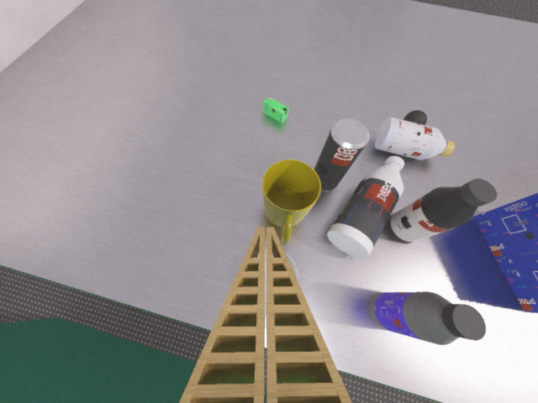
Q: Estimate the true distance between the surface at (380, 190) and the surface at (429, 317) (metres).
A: 0.18 metres
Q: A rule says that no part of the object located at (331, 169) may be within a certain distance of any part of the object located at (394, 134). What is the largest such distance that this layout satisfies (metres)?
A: 0.10 metres
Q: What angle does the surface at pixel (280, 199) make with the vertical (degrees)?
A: 90°
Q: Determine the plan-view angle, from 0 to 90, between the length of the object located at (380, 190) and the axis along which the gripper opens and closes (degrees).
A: 53°
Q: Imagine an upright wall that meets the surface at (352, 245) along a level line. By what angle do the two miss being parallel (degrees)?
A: 0°
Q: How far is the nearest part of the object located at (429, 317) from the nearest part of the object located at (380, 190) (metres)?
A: 0.05 metres
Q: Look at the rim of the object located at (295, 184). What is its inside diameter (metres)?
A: 0.08 metres
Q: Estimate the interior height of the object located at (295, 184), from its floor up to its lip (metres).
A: 0.09 metres
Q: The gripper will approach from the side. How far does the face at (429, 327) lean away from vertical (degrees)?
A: 26°
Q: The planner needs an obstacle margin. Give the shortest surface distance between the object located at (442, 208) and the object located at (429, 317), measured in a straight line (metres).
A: 0.09 metres
